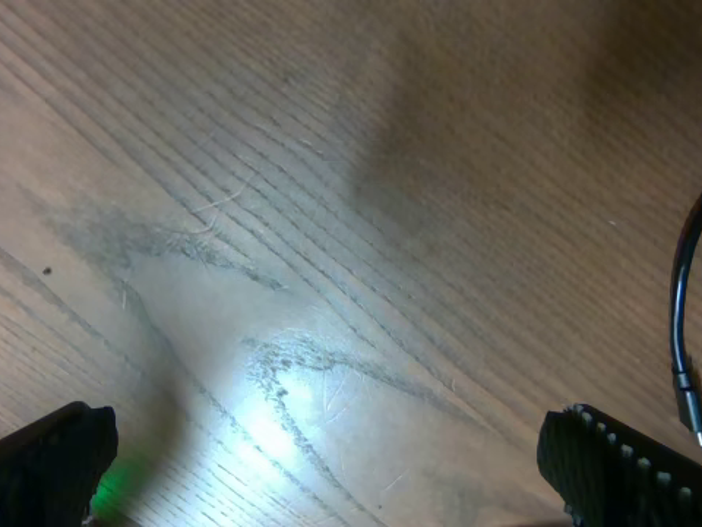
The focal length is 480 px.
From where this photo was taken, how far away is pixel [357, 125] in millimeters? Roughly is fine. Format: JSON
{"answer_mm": 182}
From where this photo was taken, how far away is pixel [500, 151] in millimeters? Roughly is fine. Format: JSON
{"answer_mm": 179}
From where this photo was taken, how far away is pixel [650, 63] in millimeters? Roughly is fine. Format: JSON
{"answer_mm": 167}
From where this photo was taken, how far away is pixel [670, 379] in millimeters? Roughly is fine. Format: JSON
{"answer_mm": 197}
